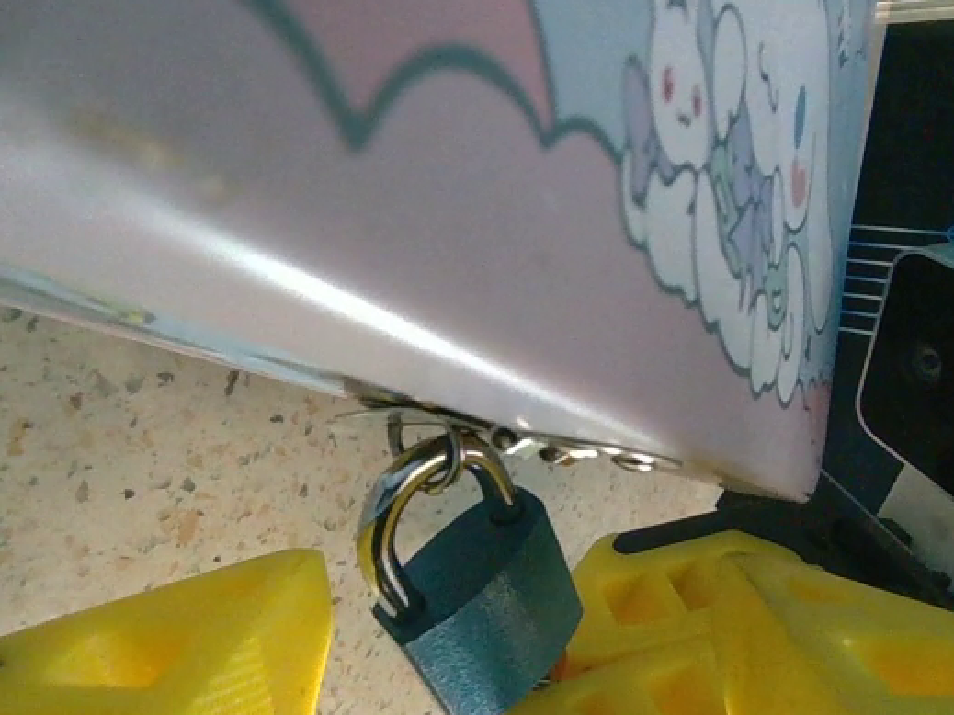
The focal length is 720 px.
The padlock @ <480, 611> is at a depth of 8.7 cm.
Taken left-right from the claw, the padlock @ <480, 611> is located 0.5 cm left.
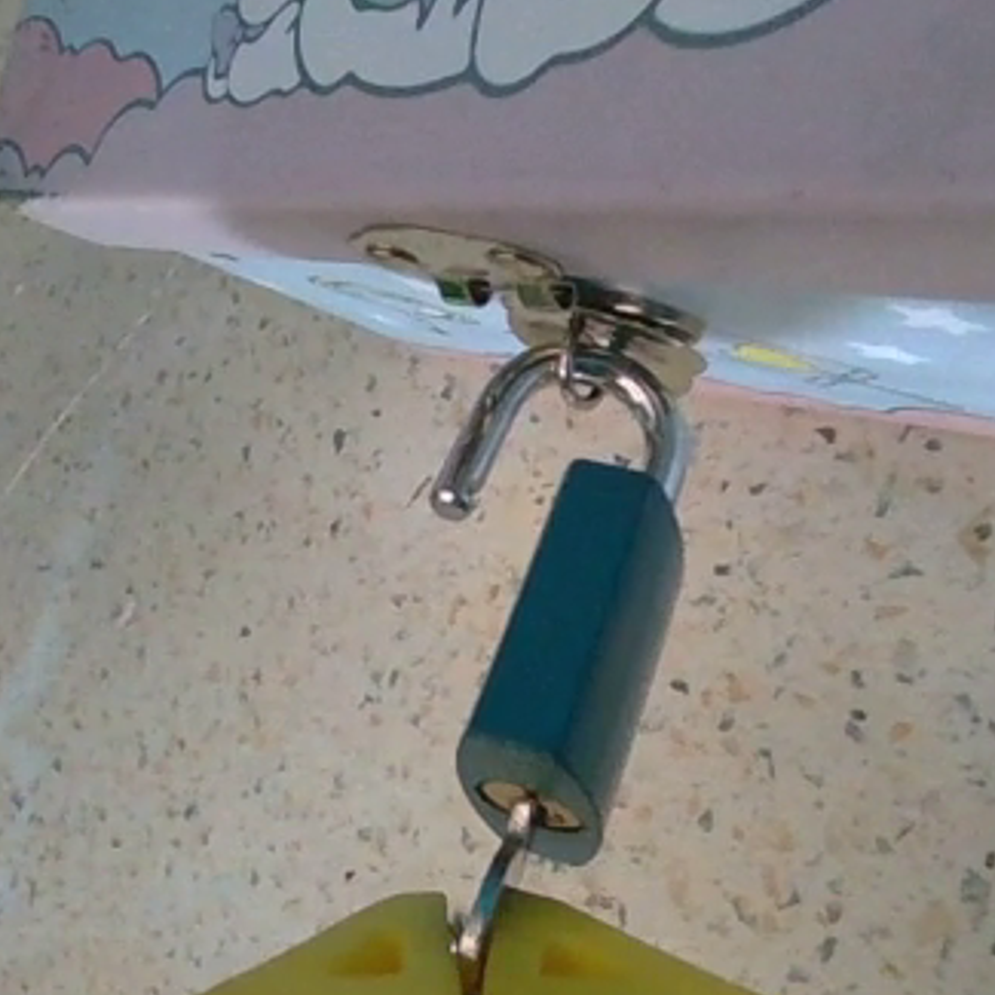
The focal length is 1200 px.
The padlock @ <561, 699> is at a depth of 8.5 cm.
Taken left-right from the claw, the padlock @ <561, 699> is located 0.6 cm right.
